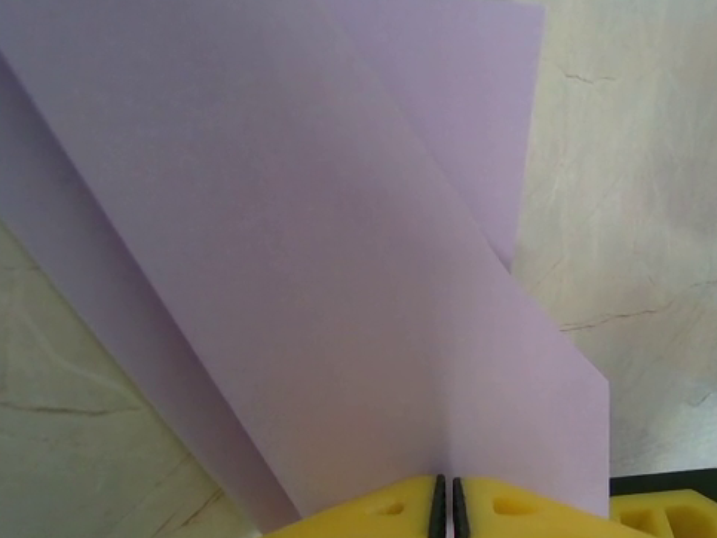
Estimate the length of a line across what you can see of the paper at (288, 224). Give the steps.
Physical span ~ 3.8 cm
Edge pixels: (171, 313), (412, 132)
Apparent span = sqrt((412 - 171)**2 + (313 - 132)**2) = 301 px
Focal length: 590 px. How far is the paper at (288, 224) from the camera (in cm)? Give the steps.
Depth = focal length * physical span / apparent span = 590 * 3.8 / 301 = 7.4 cm
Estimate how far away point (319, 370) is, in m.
0.08
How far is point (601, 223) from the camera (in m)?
0.13
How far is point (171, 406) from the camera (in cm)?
7.3
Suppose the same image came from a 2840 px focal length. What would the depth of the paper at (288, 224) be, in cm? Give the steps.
Depth = focal length * physical span / apparent span = 2840 * 3.8 / 301 = 35.9 cm
